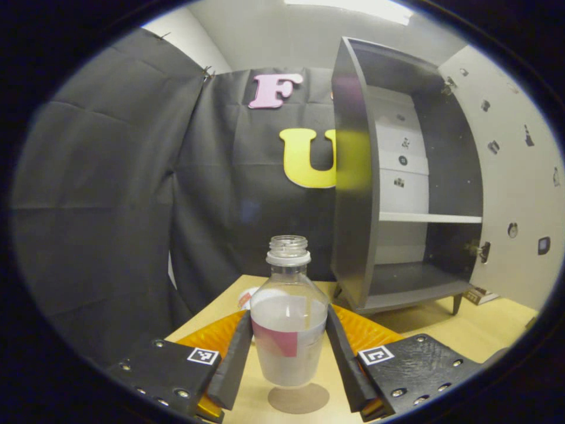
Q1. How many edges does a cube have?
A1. 12 edges

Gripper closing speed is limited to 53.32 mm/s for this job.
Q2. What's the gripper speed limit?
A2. 53.32 mm/s

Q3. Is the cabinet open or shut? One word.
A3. Open

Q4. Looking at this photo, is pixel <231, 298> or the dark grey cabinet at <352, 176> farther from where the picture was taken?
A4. Pixel <231, 298> sits farther back.

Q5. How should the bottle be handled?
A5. Keep upright, grip gently

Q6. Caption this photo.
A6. A gripper holds a clear plastic bottle above a table near a grey cabinet.

